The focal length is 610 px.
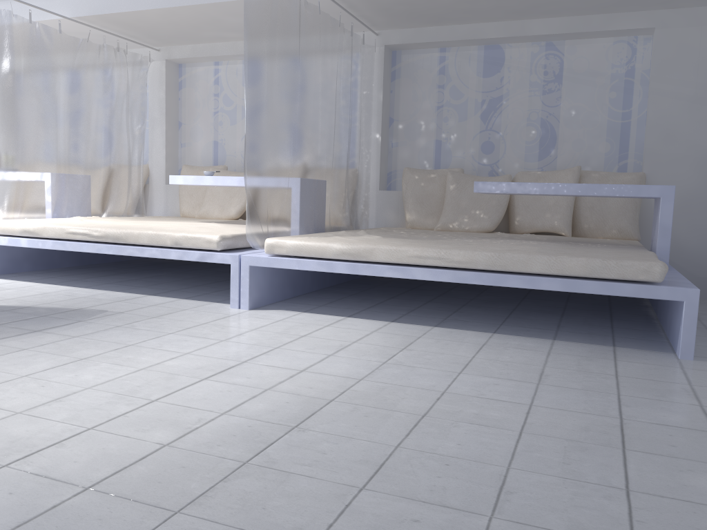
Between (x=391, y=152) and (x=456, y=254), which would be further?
(x=391, y=152)

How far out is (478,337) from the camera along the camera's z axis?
2.85 meters

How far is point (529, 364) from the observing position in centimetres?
240

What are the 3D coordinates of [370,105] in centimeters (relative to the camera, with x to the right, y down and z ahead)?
(14, -130, 499)

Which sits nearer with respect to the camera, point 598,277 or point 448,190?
point 598,277

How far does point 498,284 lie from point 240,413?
150 centimetres

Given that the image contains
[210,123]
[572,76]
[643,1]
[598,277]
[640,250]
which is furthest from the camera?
[210,123]

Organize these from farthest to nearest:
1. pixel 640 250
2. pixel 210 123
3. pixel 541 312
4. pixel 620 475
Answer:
pixel 210 123 > pixel 541 312 > pixel 640 250 > pixel 620 475

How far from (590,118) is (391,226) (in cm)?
175

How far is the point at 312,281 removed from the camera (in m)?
4.07

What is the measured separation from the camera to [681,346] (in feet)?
8.41

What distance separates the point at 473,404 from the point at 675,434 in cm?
56

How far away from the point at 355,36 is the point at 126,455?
3.86 metres

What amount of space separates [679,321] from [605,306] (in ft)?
4.00

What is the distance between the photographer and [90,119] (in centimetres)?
509

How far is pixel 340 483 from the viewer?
1345 millimetres

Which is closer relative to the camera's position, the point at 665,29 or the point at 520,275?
the point at 520,275

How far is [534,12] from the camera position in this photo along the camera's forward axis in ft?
14.5

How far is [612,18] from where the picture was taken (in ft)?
14.3

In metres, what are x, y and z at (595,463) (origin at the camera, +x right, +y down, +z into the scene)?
(0.59, 0.48, 1.49)

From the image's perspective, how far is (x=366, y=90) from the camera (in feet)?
16.1

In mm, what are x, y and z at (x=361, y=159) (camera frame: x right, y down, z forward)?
(64, -843, 4901)

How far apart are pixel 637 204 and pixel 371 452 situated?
3.54m
